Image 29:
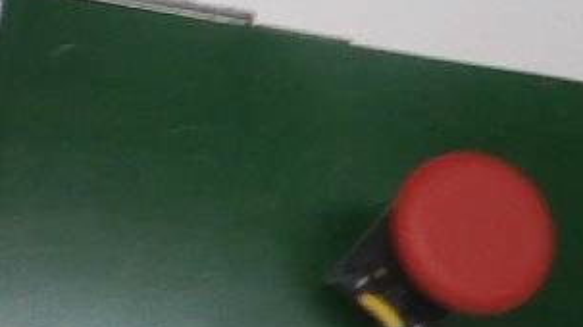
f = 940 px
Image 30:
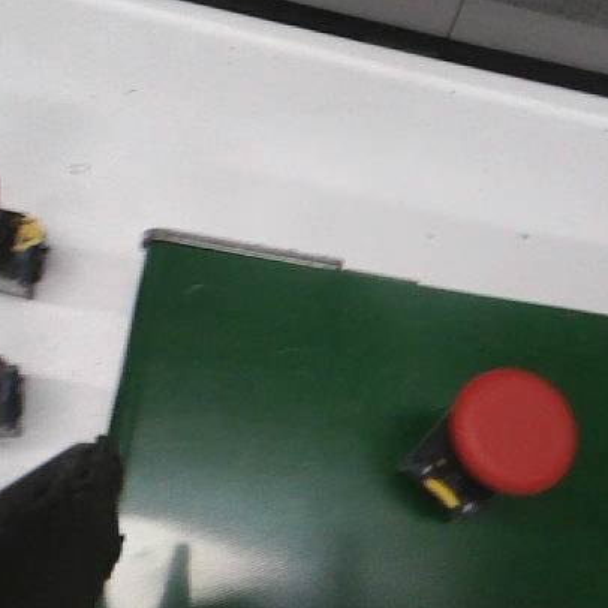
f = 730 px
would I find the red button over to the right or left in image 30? right
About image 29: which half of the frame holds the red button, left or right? right
